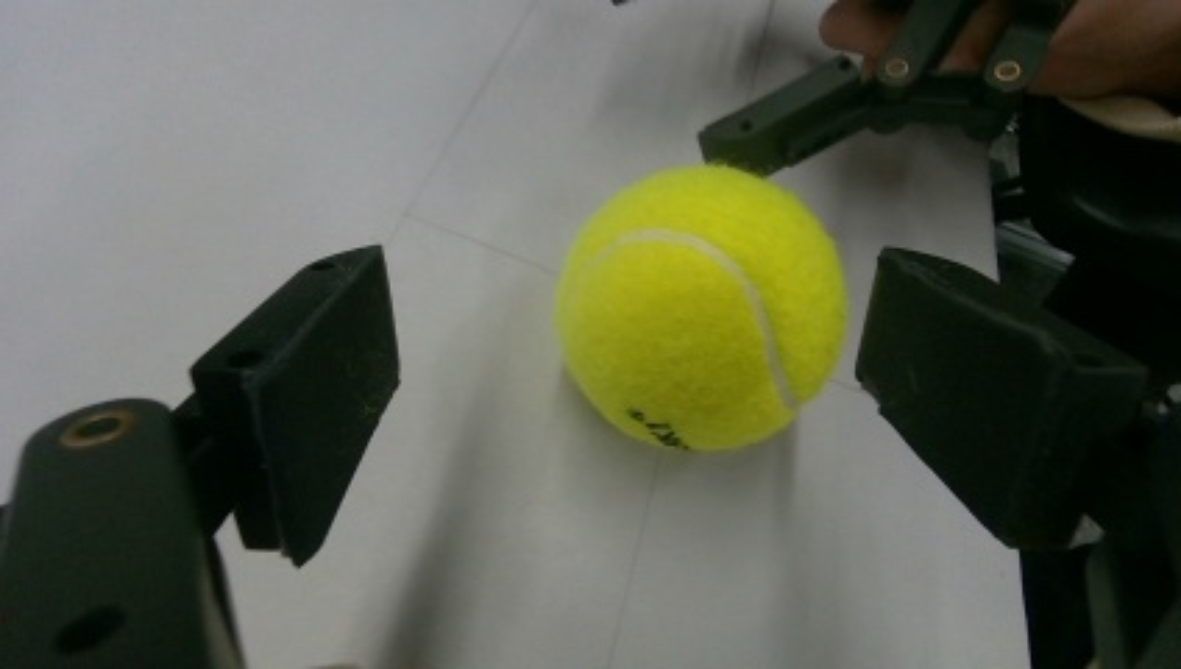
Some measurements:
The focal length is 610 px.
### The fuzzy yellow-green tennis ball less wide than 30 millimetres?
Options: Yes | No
No

